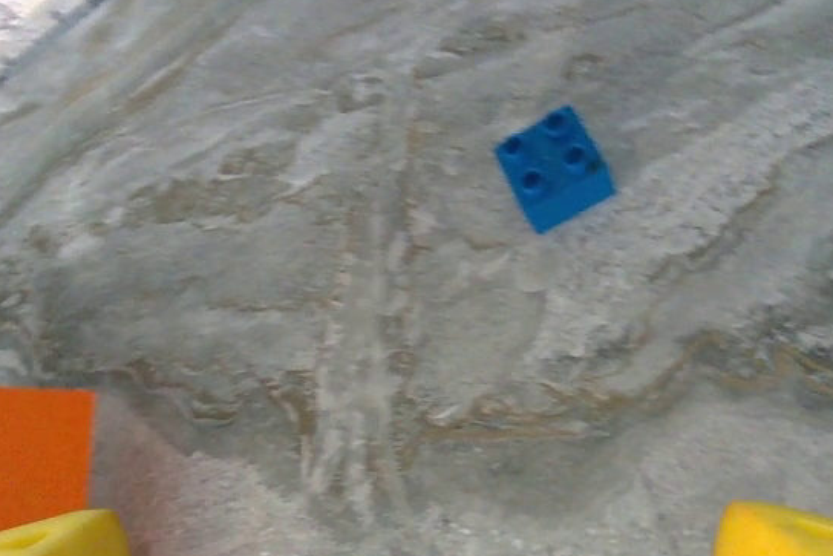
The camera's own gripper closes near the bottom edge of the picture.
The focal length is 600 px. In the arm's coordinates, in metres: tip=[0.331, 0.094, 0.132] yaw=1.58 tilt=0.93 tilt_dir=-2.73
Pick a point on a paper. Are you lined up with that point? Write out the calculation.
Paper: at (0, 455)
Going straight down, the gripper lands at: (591, 543)
Error right in the image ≈ -0.197 m
Error up in the image ≈ 0.034 m
Image right, in the arm's axes = (cos(yaw), sin(yaw)) = (cos(1.58), sin(1.58)) = (-0.009, 1.000)
Image up, in the arm's axes = (-sin(yaw), cos(yaw)) = (-1.000, -0.009)
Move = error right * image right + error up * image up = -0.197 * (-0.009, 1.000) + 0.034 * (-1.000, -0.009) = (-0.032, -0.197) m
New position = tip + move = (0.331, 0.094) + (-0.032, -0.197) = (0.299, -0.103) m
Length of the move = sqrt((-0.032)^2 + (-0.197)^2) = 0.200 m
Lined up (within 0.02 m)? 0.200 >= 0.02, so no
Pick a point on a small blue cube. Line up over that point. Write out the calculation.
Small blue cube: at (555, 167)
Going straight down, the gripper lands at: (591, 543)
Error right in the image ≈ 0.009 m (measured in the arm's xy plane; from this camera angle, the point appears left of the landing spot)
Error up in the image ≈ 0.120 m
Image right, in the arm's axes = (cos(yaw), sin(yaw)) = (cos(1.58), sin(1.58)) = (-0.009, 1.000)
Image up, in the arm's axes = (-sin(yaw), cos(yaw)) = (-1.000, -0.009)
Move = error right * image right + error up * image up = 0.009 * (-0.009, 1.000) + 0.120 * (-1.000, -0.009) = (-0.120, 0.008) m
New position = tip + move = (0.331, 0.094) + (-0.120, 0.008) = (0.211, 0.102) m
Length of the move = sqrt((-0.120)^2 + 0.008^2) = 0.120 m
Lined up already (within 0.02 m)? 0.120 >= 0.02, so no
